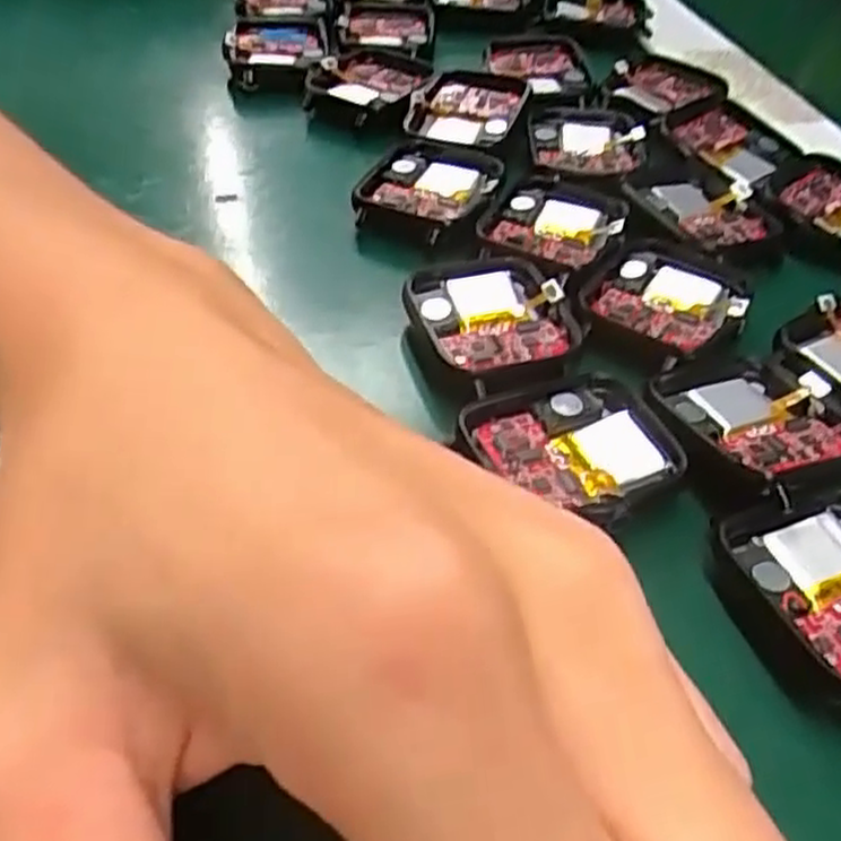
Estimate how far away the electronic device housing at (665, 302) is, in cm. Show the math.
Edge pixels: (579, 302), (751, 302)
Real size ~ 4.5 cm
Size in pixels = 751 - 579 = 172 px
Focal length ~ 880 px
Depth = focal length * real size / size in pixels = 880 * 4.5 / 172 = 23.0 cm
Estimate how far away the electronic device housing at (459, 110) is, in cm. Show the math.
Edge pixels: (410, 99), (519, 117)
Real size ~ 3.7 cm
Size in pixels = sqrt((519 - 410)**2 + (117 - 99)**2) = 110 px
Depth = focal length * real size / size in pixels = 880 * 3.7 / 110 = 29.6 cm
